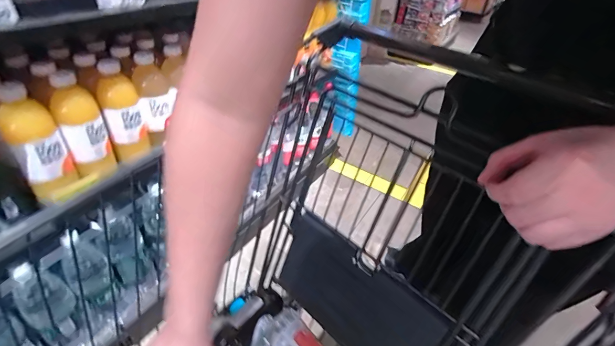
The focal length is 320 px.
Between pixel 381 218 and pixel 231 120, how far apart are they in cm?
25.8

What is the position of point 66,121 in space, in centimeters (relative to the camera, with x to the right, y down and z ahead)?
(-49.7, -10.8, 65.1)

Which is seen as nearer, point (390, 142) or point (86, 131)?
point (390, 142)

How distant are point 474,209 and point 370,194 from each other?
0.13 meters

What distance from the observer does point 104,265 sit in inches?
33.32

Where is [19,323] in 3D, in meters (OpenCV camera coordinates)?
(-0.624, 0.324, 0.693)

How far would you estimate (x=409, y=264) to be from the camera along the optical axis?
41.4 centimetres

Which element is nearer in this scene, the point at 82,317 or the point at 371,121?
the point at 371,121

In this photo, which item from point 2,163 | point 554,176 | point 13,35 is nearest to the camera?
point 554,176

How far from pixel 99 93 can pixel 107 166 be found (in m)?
0.16

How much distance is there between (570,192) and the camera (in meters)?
0.24

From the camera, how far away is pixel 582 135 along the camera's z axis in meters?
0.26

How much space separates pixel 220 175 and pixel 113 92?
0.58m

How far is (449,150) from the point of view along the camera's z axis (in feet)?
1.25

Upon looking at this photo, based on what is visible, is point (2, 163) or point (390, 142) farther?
point (2, 163)

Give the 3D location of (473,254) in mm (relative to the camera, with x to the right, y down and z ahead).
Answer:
(191, 94, 364)

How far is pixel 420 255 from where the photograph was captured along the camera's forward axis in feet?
1.32

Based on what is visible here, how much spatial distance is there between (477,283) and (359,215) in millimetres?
164

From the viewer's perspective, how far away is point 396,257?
424 mm

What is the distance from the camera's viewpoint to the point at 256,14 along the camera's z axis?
21.6cm

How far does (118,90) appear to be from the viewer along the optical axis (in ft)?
2.33

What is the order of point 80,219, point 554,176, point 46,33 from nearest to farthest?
point 554,176 < point 46,33 < point 80,219

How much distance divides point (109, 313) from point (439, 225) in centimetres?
90.7
